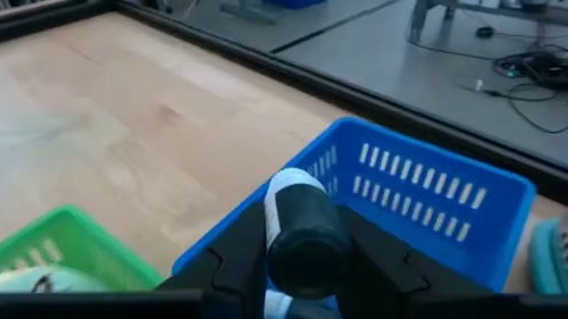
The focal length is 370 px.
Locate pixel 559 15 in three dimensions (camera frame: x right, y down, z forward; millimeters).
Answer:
(1598, -841, 2227)

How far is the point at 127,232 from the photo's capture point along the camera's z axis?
245 mm

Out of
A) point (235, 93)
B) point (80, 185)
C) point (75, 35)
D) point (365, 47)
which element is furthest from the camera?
point (365, 47)

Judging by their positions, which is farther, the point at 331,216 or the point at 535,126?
the point at 535,126

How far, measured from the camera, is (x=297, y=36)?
271.6 cm

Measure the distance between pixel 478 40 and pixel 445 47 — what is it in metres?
0.27

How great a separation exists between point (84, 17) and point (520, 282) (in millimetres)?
681

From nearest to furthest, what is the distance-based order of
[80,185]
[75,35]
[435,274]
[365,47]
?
[435,274], [80,185], [75,35], [365,47]

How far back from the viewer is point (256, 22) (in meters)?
2.98

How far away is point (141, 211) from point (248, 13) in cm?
306.2

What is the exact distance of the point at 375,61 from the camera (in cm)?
236.6

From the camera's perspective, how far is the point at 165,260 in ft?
0.74

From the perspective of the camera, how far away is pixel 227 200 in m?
0.27

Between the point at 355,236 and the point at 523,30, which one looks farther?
the point at 523,30

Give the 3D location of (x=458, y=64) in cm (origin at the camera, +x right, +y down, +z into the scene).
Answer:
(106.9, -58.9, 232.7)

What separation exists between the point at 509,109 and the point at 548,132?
0.22 meters

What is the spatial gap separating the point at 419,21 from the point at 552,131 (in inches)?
47.79

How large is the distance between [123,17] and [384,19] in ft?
8.88

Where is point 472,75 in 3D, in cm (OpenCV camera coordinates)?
(109.0, -49.1, 220.5)

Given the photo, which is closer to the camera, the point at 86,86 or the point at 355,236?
the point at 355,236

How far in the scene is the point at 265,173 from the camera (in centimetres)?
29.0

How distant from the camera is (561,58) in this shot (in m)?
2.22

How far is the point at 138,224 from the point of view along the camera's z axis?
0.822 feet
